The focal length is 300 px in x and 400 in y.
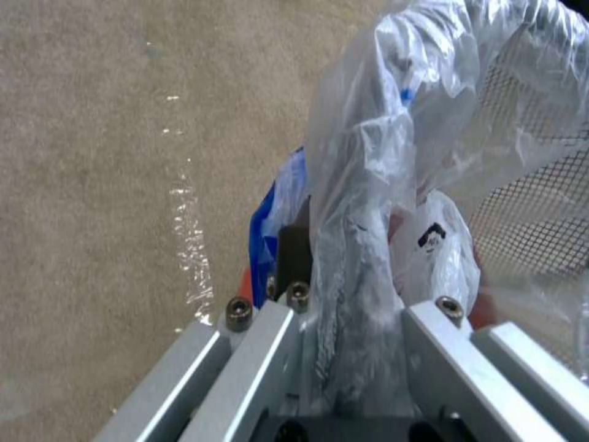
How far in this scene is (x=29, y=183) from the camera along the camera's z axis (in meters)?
0.390

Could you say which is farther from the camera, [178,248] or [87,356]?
[178,248]

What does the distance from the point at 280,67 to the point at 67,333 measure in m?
0.540

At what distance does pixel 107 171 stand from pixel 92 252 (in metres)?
0.095

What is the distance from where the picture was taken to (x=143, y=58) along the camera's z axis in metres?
0.531

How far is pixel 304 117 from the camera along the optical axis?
0.655 metres

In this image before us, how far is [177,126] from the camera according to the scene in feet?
1.672

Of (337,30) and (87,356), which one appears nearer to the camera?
(87,356)

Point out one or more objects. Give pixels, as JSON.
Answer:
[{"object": "clear liner bag", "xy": [393, 123]}]

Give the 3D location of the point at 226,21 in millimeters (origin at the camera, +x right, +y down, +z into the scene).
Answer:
(-149, -327, 656)

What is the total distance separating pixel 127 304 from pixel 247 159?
263 mm

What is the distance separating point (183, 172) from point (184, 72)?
168mm

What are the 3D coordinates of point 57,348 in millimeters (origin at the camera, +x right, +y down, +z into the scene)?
(-275, 112, 346)

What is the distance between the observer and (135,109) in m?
0.489

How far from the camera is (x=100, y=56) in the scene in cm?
49.7

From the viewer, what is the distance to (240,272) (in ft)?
1.546

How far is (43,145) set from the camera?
41.3cm

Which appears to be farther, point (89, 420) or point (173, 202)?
point (173, 202)
